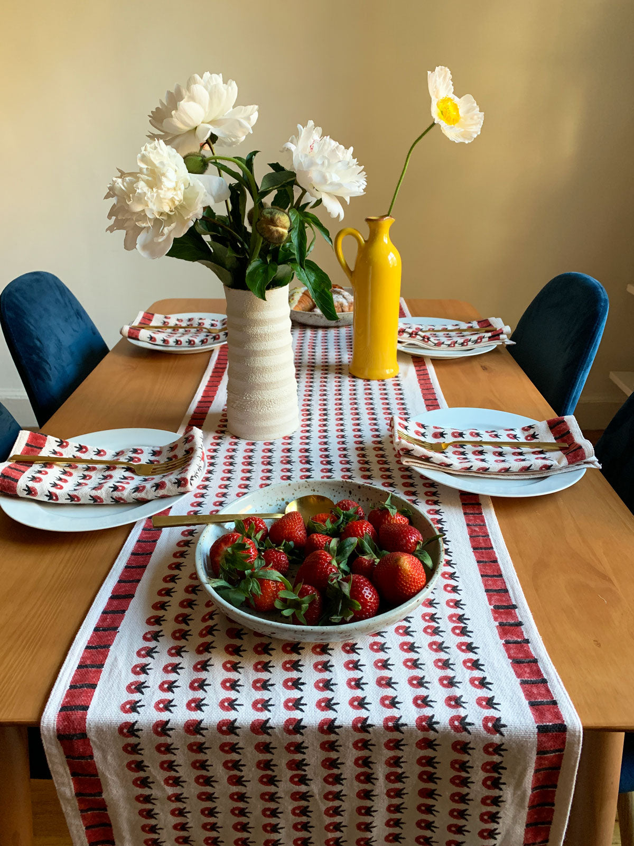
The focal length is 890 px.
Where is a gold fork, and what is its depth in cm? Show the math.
Location: (108, 463)
Opposite edges: (7, 459), (186, 465)
Size in pixels = sqrt((186 - 7)^2 + (465 - 459)^2) = 179 px
Physical size ≈ 23.5 cm
Depth = focal length * physical size / size in pixels = 890 * 23.5 / 179 = 116.8 cm
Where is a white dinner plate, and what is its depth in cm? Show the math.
Location: (488, 481)
Opposite edges: (418, 415), (563, 490)
Size in pixels = sqrt((563 - 418)^2 + (490 - 415)^2) = 163 px
Physical size ≈ 20.9 cm
Depth = focal length * physical size / size in pixels = 890 * 20.9 / 163 = 114.1 cm
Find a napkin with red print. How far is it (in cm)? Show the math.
Location: (495, 453)
Opposite edges: (394, 445), (594, 452)
Size in pixels = sqrt((594 - 394)^2 + (452 - 445)^2) = 200 px
Physical size ≈ 26.2 cm
Depth = focal length * physical size / size in pixels = 890 * 26.2 / 200 = 116.6 cm
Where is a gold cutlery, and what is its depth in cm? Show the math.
Location: (205, 520)
Opposite edges: (152, 524), (333, 504)
Size in pixels = sqrt((333 - 152)^2 + (524 - 504)^2) = 182 px
Physical size ≈ 21.6 cm
Depth = focal length * physical size / size in pixels = 890 * 21.6 / 182 = 105.6 cm
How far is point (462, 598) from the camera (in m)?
0.955
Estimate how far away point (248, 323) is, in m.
1.220
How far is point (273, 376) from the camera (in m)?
1.262
